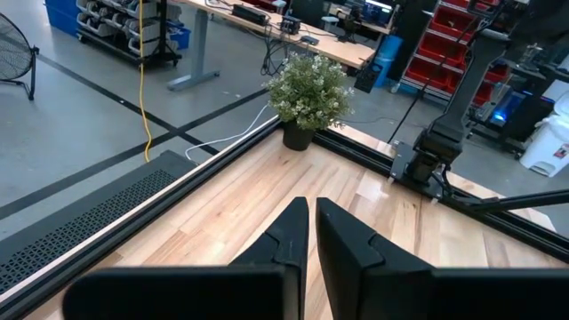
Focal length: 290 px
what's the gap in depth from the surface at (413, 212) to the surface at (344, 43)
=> The difference in camera distance, the surface at (344, 43) minus the surface at (413, 212), is 1.71 m.
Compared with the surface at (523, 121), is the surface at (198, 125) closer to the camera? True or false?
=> True.
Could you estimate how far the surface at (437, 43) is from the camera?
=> The depth of the surface at (437, 43) is 3.83 m.
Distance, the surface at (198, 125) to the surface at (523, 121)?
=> The actual distance between the surface at (198, 125) and the surface at (523, 121) is close to 3.60 m.
